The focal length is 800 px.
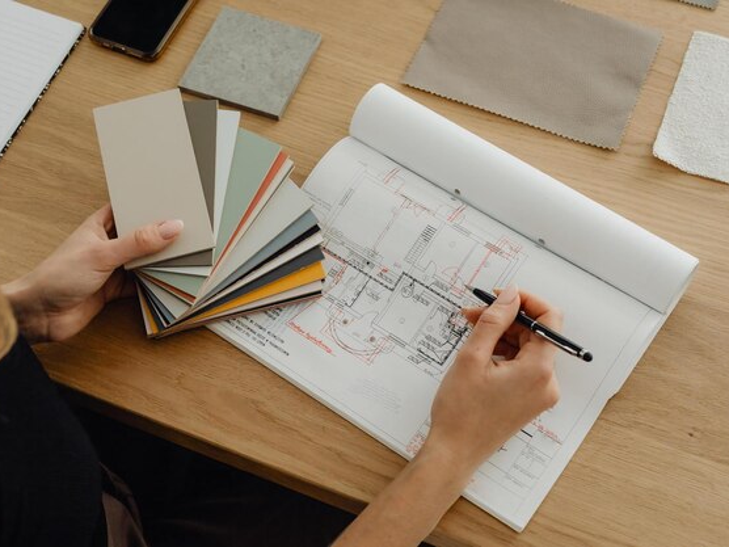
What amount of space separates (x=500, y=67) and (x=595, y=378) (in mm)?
421

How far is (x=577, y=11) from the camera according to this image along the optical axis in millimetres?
1059

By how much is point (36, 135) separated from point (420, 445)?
2.06 feet

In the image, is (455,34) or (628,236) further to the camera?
(455,34)

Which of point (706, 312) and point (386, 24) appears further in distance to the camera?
point (386, 24)

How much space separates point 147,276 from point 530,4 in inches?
24.1

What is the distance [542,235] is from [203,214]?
1.25 feet

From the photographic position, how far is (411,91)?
103cm

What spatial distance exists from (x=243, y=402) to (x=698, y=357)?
50 cm

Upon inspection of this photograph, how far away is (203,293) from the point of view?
0.88m

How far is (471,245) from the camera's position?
923mm

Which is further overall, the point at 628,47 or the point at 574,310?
the point at 628,47

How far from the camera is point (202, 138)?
36.3 inches

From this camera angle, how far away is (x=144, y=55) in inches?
41.8

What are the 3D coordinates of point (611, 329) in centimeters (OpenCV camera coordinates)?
(26, 6, 86)

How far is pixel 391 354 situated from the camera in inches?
34.7

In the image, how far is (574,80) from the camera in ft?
3.33

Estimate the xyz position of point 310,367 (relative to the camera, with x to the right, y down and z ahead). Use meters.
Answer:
(-0.06, 0.10, 0.88)

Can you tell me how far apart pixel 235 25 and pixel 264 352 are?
463 millimetres

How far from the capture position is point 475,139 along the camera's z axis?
3.12 feet

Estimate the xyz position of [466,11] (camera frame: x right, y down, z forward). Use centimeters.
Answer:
(13, -35, 107)
